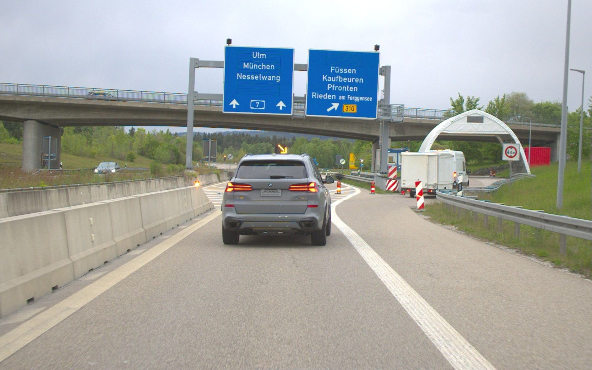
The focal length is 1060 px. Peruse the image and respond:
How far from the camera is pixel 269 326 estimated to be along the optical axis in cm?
1014

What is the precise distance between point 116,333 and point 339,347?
210 centimetres

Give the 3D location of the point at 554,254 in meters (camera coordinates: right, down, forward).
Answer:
(4.48, 1.25, 18.18)

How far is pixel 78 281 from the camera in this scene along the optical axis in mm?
13348

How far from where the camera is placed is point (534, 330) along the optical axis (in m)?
10.0

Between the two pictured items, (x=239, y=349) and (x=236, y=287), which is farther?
(x=236, y=287)

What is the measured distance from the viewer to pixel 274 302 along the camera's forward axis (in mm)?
11952

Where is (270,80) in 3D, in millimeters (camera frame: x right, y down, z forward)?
(-1795, -7530, 79376)

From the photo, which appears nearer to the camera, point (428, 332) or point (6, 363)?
point (6, 363)

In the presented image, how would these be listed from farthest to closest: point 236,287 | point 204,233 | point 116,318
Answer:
point 204,233, point 236,287, point 116,318

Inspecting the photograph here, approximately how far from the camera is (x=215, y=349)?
870 cm

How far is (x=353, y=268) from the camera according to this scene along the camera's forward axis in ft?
52.8

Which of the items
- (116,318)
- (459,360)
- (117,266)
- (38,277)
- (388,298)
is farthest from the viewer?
(117,266)

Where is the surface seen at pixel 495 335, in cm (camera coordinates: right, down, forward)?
(186, 141, 972)

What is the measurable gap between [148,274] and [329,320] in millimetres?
5013

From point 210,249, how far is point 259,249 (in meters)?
0.90

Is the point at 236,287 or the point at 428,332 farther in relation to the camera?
the point at 236,287

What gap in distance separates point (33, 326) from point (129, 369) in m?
2.39

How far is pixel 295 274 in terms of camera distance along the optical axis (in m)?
15.0

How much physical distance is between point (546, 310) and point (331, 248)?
8460 mm

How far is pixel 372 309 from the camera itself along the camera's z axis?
37.4 feet

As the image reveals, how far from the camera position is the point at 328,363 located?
8205 millimetres

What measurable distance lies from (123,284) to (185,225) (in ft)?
41.7
